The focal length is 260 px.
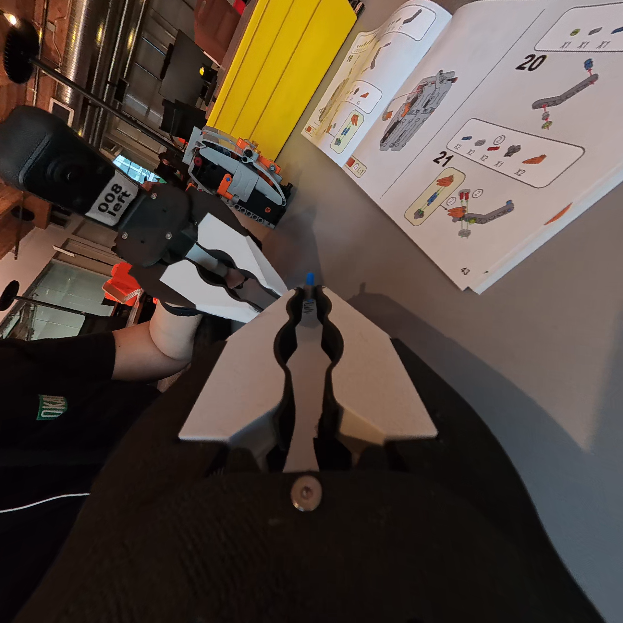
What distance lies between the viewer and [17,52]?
70.48 inches

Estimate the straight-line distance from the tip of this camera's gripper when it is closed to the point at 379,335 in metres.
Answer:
0.07

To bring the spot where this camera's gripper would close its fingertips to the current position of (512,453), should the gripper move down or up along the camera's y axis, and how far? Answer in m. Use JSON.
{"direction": "down", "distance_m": 0.064}

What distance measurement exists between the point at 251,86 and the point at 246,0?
11.472 ft

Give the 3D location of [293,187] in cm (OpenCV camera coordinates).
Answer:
(-2.3, -16.0, 33.6)

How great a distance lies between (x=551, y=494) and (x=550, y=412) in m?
0.03

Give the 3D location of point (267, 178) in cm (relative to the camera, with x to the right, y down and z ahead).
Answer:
(-5.3, -15.9, 31.4)

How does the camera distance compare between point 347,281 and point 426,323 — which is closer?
point 426,323

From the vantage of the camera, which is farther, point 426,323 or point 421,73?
point 421,73

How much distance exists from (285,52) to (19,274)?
714.1cm

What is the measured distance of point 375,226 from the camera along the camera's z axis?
0.19 metres

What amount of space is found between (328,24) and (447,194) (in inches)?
14.39

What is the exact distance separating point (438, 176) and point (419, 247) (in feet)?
0.15

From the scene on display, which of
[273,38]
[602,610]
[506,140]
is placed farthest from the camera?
[273,38]

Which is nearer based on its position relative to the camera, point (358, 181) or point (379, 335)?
point (379, 335)

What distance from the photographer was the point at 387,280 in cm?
16.5

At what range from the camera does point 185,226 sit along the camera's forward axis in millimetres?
207

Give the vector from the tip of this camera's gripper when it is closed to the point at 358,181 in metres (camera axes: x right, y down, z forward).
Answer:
(0.039, -0.090, 0.056)

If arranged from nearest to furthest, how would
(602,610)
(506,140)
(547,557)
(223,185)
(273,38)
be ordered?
(547,557)
(602,610)
(506,140)
(223,185)
(273,38)

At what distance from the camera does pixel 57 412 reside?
0.31 m

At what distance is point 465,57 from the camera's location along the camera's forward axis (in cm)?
16.3

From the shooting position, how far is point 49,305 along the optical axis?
333.0 cm

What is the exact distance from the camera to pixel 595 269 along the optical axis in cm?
9.2

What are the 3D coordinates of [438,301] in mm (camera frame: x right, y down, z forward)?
(65, -5, 134)

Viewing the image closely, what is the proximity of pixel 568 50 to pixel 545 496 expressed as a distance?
189mm

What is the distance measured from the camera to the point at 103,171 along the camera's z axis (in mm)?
175

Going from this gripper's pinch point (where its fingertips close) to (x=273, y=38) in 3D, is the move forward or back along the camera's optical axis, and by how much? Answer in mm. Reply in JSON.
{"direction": "forward", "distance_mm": 179}
